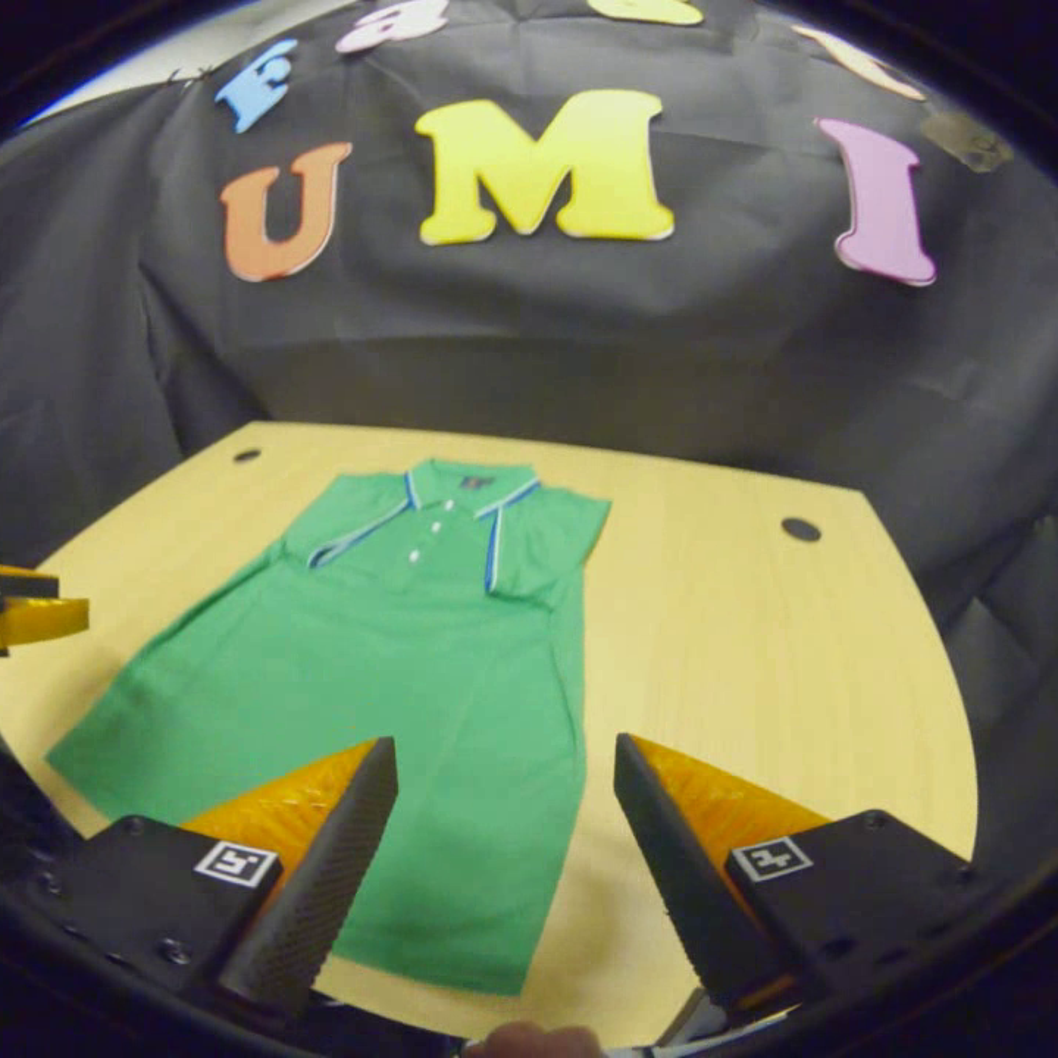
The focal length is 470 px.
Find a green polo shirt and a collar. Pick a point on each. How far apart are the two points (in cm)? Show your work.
Green polo shirt: at (396, 626), depth: about 38.7 cm
Collar: at (487, 487), depth: about 58.4 cm
Gap across the image: about 17.6 cm
Depth gap = 58.4 - 38.7 = 19.7 cm
Distance = sqrt(gap across the image^2 + depth gap^2) = sqrt(17.6^2 + 19.7^2) = 26.4 cm
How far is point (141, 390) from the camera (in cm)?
67.0
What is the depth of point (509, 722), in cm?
30.4
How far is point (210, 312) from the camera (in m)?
0.692
